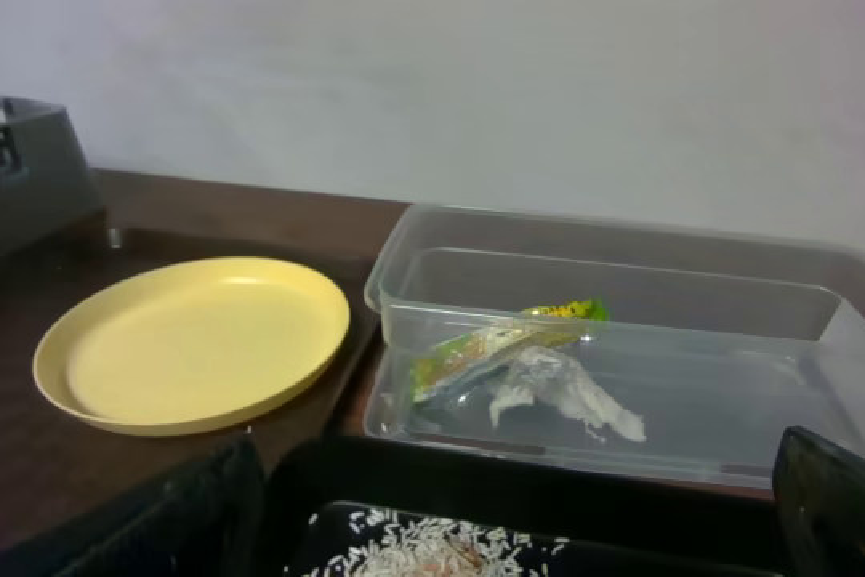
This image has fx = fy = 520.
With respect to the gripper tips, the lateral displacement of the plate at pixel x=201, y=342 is 21.5 centimetres to the left.
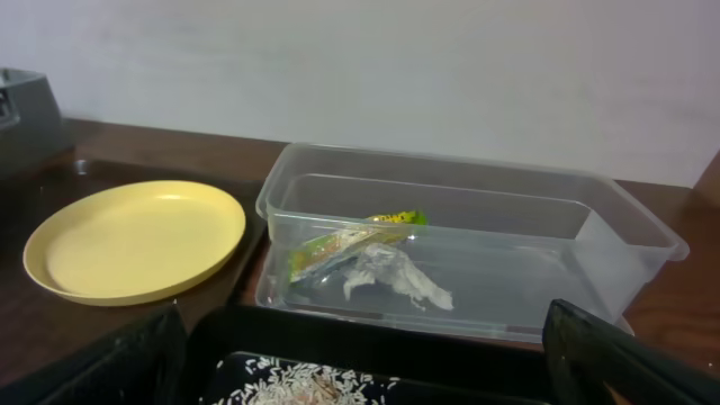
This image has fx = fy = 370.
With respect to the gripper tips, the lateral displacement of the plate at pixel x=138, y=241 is 21.6 centimetres to the left.
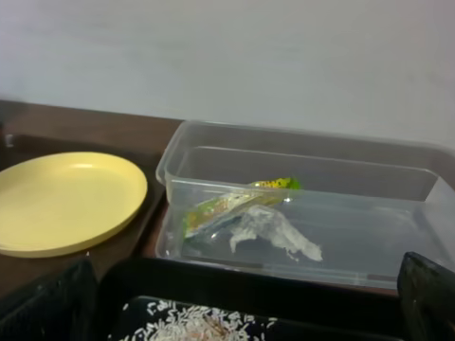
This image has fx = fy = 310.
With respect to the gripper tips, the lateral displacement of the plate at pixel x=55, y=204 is 21.8 centimetres to the left.
